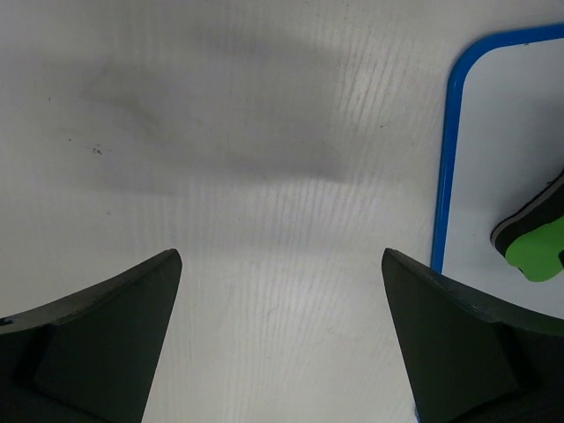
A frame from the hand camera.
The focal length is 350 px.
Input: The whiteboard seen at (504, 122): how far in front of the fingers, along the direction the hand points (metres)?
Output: 0.061m
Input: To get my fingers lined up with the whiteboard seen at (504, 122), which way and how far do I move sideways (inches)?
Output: 4.3in to the right
